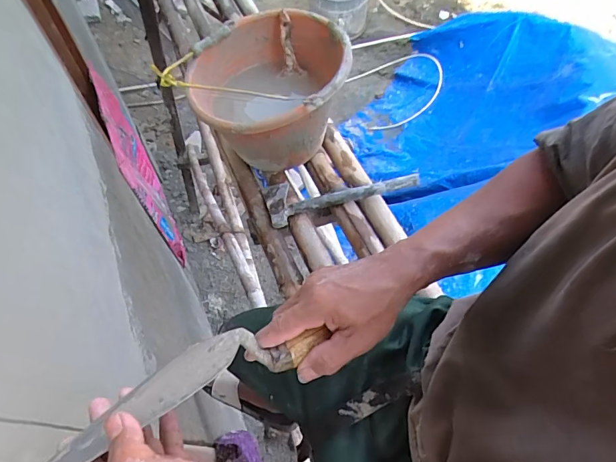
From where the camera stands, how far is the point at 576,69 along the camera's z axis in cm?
213.5

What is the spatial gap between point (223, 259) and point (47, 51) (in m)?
1.68

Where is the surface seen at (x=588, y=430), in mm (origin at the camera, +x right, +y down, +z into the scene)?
(153, 110, 241)

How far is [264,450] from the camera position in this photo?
6.627 feet

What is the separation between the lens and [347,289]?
1.074 ft

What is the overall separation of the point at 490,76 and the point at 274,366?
2.76 metres

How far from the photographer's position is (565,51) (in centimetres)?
224.4

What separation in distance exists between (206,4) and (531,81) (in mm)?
1823

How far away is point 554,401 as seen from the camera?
0.886ft

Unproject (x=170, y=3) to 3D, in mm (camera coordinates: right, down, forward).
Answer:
(-366, -601, 1013)

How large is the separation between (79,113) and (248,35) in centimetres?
47.8

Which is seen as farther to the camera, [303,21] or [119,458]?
[303,21]

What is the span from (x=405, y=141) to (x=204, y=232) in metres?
1.51

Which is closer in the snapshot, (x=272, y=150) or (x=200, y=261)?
(x=272, y=150)

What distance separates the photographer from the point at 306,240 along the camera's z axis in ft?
2.34

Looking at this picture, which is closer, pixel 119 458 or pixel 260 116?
pixel 119 458

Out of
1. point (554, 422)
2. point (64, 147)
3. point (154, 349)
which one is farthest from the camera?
point (154, 349)

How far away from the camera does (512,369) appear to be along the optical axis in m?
0.32

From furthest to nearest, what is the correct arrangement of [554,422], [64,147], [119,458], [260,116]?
[64,147], [260,116], [554,422], [119,458]

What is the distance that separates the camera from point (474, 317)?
15.19 inches

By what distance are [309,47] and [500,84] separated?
2.20 meters

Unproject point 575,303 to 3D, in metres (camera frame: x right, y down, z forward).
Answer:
(0.156, 0.042, 0.254)

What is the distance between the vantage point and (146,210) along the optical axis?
133.2 centimetres
